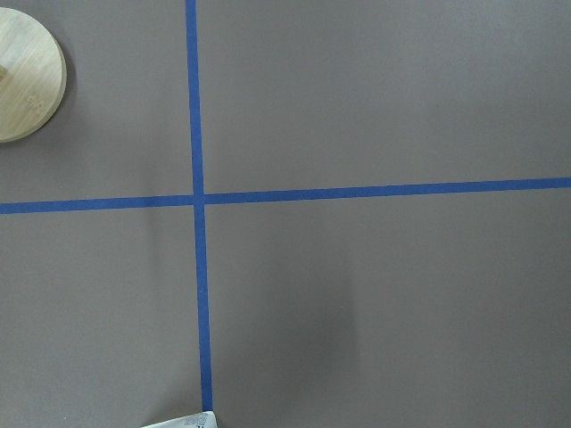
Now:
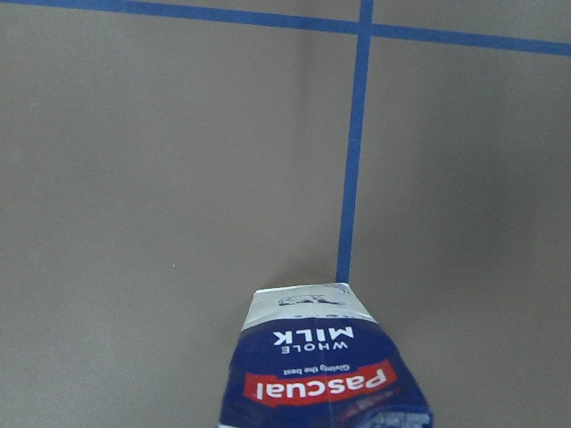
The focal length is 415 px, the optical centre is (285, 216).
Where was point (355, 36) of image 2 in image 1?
[191, 206]
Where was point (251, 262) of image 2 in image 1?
[130, 405]
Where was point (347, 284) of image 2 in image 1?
[212, 412]
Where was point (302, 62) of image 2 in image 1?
[150, 234]
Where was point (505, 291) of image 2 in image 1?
[344, 396]
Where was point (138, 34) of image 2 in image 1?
[11, 229]
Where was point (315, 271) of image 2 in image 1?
[184, 404]
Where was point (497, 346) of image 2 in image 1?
out of view
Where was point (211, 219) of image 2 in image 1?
[92, 374]
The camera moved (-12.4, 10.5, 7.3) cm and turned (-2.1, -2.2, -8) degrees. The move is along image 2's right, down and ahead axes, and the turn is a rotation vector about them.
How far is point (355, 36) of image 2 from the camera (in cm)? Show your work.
Match in image 1: (191, 206)
Lens distortion: small
With the camera's turn undone = (191, 206) rotated by (2.1, 2.2, 8) degrees = (211, 179)
Parallax in x = 211 − 355 = -144 px
Pixels from centre = 211 − 285 = -74 px
Depth = (focal length × move right − pixels from centre × move ahead) / parallax = (415 × (-12.4) − (-74) × 7.3) / (-144) = (-5146 − (-540.2)) / (-144) = -4605.8 / (-144) = 32.0 cm
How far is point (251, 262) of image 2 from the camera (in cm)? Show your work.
Match in image 1: (130, 405)
Lens distortion: small
With the camera's turn undone = (130, 405) rotated by (2.1, 2.2, 8) degrees = (127, 363)
Parallax in x = 127 − 251 = -124 px
Pixels from centre = 127 − 285 = -158 px
Depth = (focal length × move right − pixels from centre × move ahead) / parallax = (415 × (-12.4) − (-158) × 7.3) / (-124) = (-5146 − (-1153.4)) / (-124) = -3992.6 / (-124) = 32.2 cm
